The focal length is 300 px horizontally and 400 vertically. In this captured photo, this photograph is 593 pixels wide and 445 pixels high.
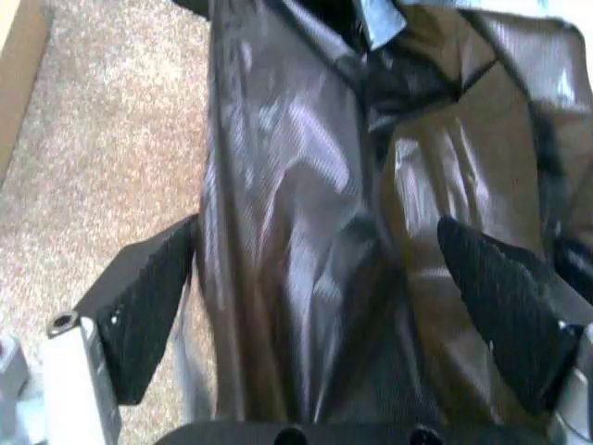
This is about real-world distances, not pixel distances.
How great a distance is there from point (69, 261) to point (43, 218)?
41 millimetres

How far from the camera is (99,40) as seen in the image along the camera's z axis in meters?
0.35

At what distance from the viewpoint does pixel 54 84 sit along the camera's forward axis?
32.0 cm

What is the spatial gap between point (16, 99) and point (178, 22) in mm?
190

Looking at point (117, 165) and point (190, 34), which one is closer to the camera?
point (117, 165)

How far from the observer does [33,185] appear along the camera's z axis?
29.7cm

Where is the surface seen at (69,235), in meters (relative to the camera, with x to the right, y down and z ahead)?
(-0.231, 0.009, 0.302)

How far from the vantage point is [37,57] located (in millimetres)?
311

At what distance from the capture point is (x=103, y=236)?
1.033 feet

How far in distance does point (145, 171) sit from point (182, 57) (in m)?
0.13

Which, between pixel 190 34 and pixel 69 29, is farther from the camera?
pixel 190 34

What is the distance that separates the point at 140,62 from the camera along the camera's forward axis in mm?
363

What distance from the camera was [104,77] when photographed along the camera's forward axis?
34.3cm

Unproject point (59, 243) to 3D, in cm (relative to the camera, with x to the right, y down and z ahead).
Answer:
(-23.7, 1.4, 29.8)

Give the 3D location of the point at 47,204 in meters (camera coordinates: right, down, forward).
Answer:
(-0.250, -0.015, 0.299)

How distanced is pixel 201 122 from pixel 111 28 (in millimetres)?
130

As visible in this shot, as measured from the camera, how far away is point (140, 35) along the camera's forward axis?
36.8 centimetres

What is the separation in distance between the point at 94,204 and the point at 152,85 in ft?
0.42

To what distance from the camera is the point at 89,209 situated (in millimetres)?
314

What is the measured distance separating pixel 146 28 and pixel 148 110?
84 millimetres
